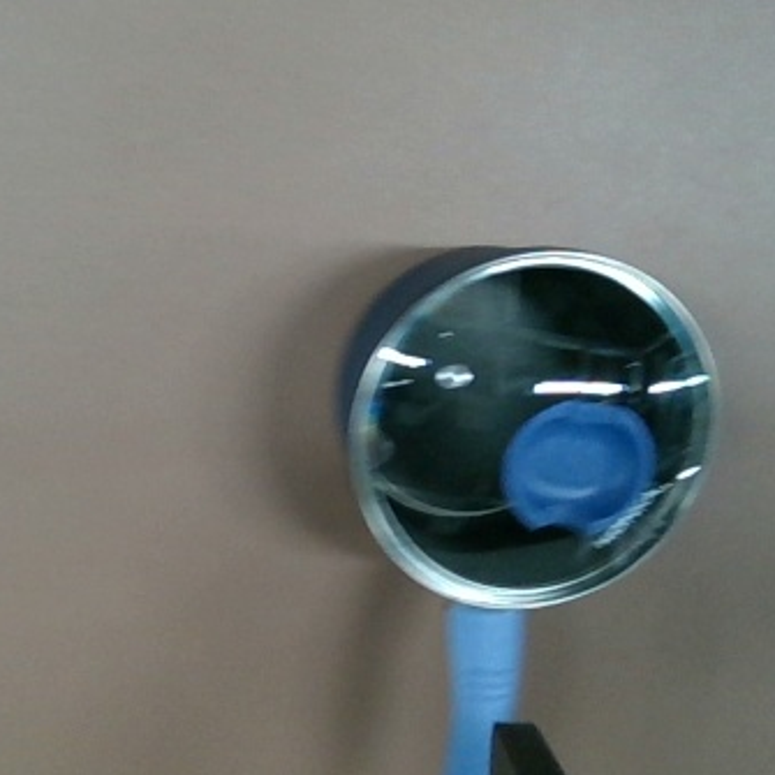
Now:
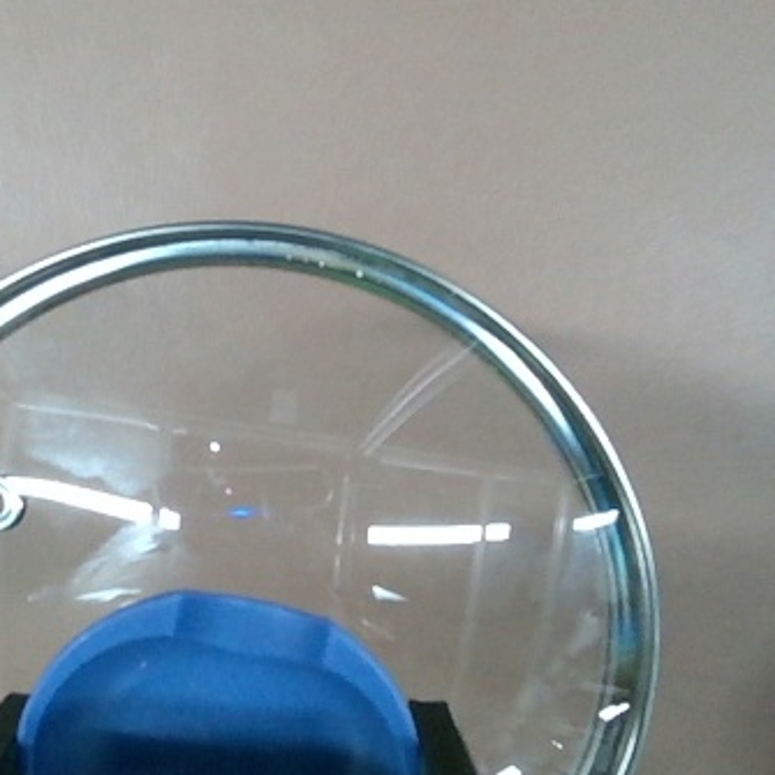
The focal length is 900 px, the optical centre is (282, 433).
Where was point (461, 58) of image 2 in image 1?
out of view
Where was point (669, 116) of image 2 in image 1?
out of view
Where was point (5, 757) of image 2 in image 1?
on the gripper
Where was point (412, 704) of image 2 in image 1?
on the gripper
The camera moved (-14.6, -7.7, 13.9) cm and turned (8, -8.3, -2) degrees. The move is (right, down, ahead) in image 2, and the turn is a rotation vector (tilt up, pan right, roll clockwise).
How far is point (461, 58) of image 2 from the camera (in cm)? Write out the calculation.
Same point in image 1: out of view, so can't triangulate
Depth by eye ≈ 31.5 cm
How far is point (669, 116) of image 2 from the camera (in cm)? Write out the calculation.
Same point in image 1: out of view, so can't triangulate
Depth by eye ≈ 31.3 cm
